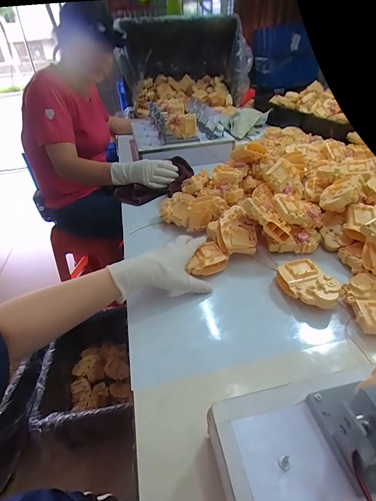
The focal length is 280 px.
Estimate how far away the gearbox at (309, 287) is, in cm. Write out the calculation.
Endpoints: (280, 265), (335, 305)
Actual size ≈ 10.6 cm
Apparent size = √((335 - 280)² + (305 - 265)²) = 68 px
Distance = focal length × actual size / apparent size = 280 × 10.6 / 68 = 43.6 cm
